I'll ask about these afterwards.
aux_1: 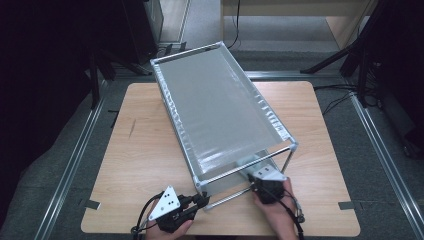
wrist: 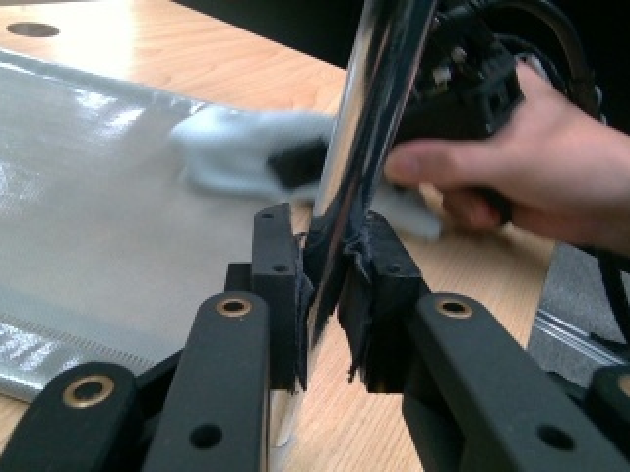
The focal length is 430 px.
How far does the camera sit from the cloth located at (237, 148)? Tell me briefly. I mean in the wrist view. 24.6 cm, roughly.
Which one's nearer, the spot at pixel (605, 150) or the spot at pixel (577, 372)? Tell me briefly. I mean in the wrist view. Going with the spot at pixel (605, 150).
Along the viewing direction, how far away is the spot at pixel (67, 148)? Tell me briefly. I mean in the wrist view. Around 26.1 cm.
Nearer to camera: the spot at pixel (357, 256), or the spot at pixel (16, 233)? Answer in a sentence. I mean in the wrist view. The spot at pixel (357, 256) is closest.
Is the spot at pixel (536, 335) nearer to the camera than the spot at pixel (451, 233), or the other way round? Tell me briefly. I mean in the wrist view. Closer: the spot at pixel (451, 233)
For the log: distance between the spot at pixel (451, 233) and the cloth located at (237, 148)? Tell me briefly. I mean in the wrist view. Straight line: 15.2 cm.
